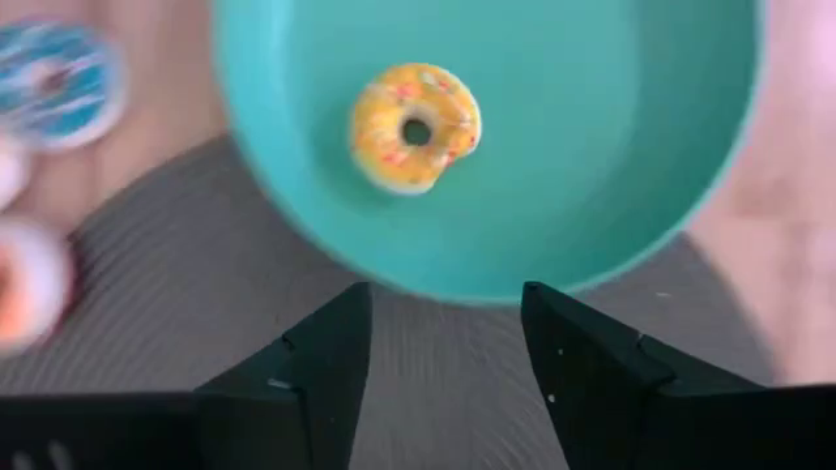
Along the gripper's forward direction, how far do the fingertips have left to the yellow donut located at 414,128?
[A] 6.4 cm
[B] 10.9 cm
A
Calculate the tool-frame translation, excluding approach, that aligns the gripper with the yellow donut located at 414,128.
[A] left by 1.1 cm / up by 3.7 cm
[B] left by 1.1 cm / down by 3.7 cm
A
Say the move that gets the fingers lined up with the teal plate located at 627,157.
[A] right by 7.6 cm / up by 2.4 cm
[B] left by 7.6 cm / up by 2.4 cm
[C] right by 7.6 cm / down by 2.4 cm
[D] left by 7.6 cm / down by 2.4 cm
A
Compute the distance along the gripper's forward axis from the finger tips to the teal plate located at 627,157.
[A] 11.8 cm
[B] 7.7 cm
B
